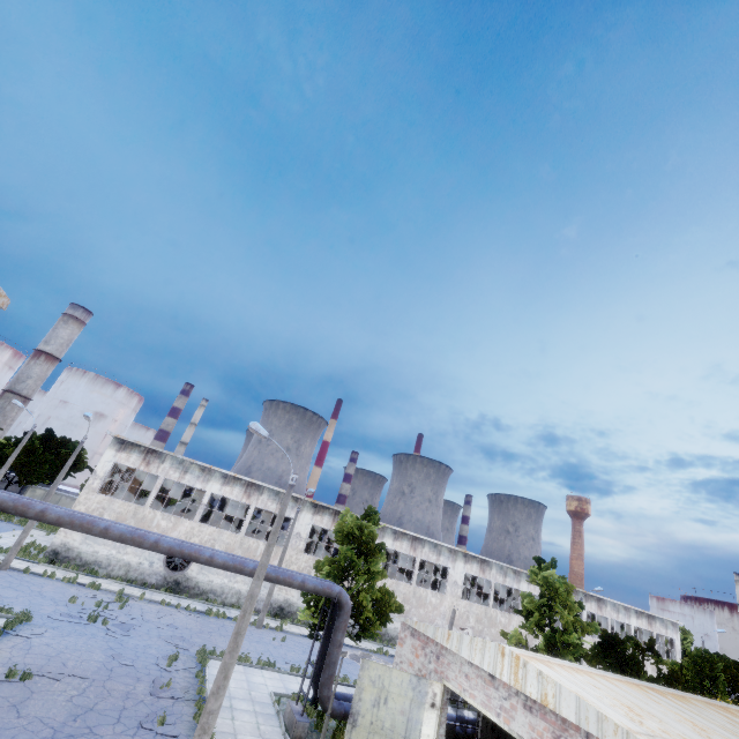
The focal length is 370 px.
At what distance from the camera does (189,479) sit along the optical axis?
32719 millimetres

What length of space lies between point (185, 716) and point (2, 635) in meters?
8.87

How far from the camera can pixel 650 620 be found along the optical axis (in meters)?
48.2

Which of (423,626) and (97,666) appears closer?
(423,626)

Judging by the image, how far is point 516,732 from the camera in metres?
9.48

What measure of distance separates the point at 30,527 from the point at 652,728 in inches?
1299

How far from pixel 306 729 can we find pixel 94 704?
7.73 meters

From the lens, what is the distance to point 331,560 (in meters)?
19.4

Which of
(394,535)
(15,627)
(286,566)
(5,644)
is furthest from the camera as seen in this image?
(394,535)

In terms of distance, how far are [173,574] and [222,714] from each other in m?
18.1

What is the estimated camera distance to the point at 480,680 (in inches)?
435

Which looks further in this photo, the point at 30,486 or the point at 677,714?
the point at 30,486

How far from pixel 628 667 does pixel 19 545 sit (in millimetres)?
39658

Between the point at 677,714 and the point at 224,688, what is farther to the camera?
the point at 224,688

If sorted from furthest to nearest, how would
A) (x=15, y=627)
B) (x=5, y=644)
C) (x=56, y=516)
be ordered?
(x=15, y=627)
(x=5, y=644)
(x=56, y=516)

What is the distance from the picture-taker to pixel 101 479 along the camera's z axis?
99.2ft

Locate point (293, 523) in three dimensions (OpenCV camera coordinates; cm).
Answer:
(-629, 1282, 3072)

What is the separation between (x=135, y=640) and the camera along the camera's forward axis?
19.0 metres

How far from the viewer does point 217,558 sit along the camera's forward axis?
50.3 ft

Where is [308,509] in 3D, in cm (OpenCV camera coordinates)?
(-588, 1361, 3584)

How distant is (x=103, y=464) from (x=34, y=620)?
14.8 m

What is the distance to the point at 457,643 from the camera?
12094mm

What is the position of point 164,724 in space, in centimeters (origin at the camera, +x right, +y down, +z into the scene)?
(-715, 1239, 1289)
